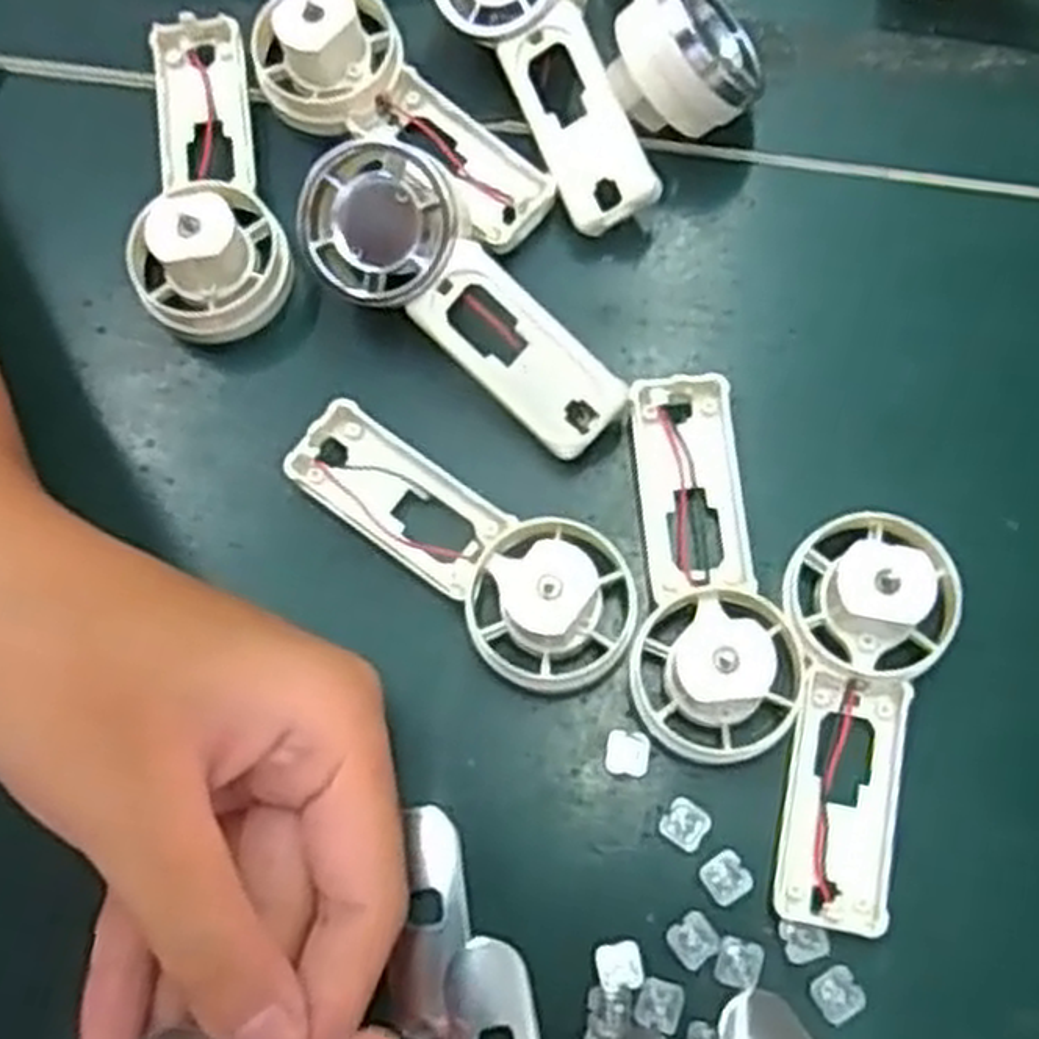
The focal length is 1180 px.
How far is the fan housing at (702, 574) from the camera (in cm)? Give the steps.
Endpoints: (714, 373), (714, 766)
Real span ≈ 9.2 cm
Span in pixels = 766 − 373 = 393 px
Distance = focal length × real span ÷ span in pixels = 1180 × 9.2 ÷ 393 = 27.6 cm
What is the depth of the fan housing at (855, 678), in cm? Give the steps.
Endpoints: (890, 512), (806, 925)
Real span ≈ 9.5 cm
Span in pixels = √((890 − 806)² + (925 − 512)²) = 421 px
Distance = focal length × real span ÷ span in pixels = 1180 × 9.5 ÷ 421 = 26.6 cm
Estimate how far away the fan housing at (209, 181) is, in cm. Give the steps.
Endpoints: (154, 24), (227, 342)
Real span ≈ 8.5 cm
Span in pixels = √((227 − 154)² + (342 − 24)²) = 326 px
Distance = focal length × real span ÷ span in pixels = 1180 × 8.5 ÷ 326 = 30.8 cm
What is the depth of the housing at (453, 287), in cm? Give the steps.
Endpoints: (318, 158), (598, 439)
Real span ≈ 9.9 cm
Span in pixels = √((598 − 318)² + (439 − 158)²) = 397 px
Distance = focal length × real span ÷ span in pixels = 1180 × 9.9 ÷ 397 = 29.4 cm
